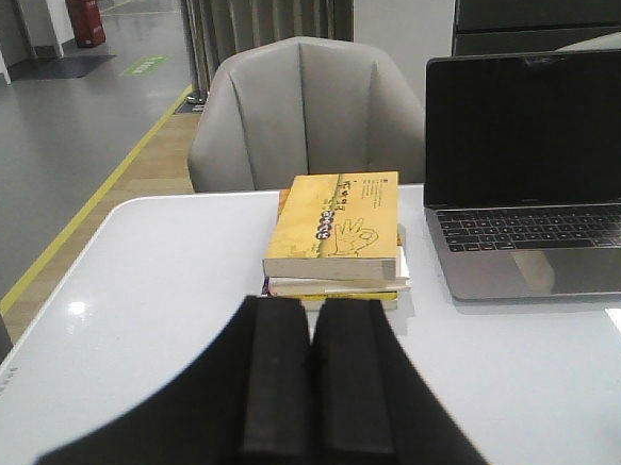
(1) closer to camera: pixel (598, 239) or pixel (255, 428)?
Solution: pixel (255, 428)
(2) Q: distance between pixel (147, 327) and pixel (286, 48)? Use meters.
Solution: roughly 0.687 meters
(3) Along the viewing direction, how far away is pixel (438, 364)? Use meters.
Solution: roughly 0.509 meters
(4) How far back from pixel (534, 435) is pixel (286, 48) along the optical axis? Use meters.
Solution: roughly 0.620 meters
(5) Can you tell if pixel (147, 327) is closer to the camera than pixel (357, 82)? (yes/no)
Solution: yes
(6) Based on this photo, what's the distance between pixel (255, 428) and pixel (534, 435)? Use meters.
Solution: roughly 0.432 meters
